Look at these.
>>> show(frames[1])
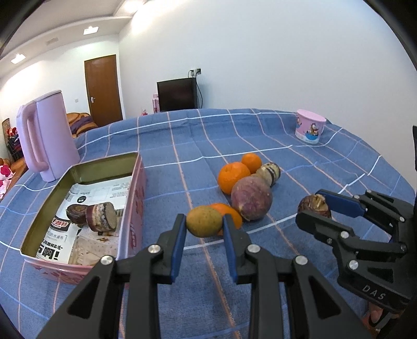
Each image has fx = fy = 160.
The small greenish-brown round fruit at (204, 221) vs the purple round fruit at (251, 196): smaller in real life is the small greenish-brown round fruit.
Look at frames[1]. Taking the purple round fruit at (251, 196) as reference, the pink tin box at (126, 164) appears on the left side in the photo.
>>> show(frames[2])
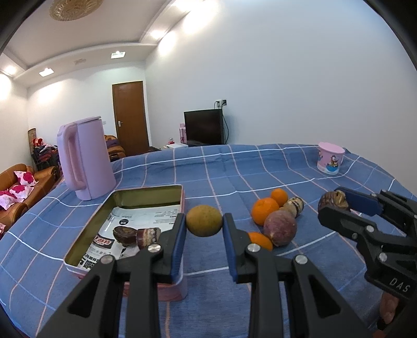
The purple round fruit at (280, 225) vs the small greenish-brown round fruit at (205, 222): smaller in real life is the small greenish-brown round fruit.
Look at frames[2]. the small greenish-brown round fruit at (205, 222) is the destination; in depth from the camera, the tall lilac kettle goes closer
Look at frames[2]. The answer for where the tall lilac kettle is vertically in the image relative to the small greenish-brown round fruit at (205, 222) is up.
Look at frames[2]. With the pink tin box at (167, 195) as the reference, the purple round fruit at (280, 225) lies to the right in the picture.
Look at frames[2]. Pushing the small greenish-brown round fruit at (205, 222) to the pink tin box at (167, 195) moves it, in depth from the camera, farther
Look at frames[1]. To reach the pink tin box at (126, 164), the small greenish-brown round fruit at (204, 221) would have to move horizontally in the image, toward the left.
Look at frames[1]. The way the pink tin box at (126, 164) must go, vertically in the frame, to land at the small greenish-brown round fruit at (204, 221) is down.
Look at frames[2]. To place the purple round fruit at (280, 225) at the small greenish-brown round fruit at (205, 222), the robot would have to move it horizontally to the left in the image.
